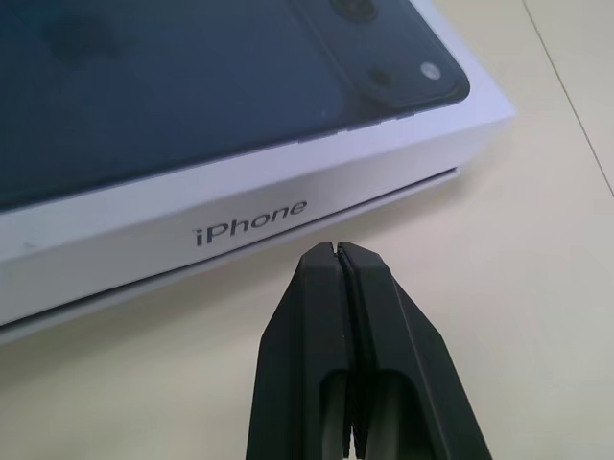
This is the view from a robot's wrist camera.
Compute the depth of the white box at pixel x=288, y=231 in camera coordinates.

12.7cm

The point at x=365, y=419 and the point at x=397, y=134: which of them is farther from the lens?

the point at x=397, y=134

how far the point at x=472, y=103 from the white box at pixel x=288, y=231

8.0cm

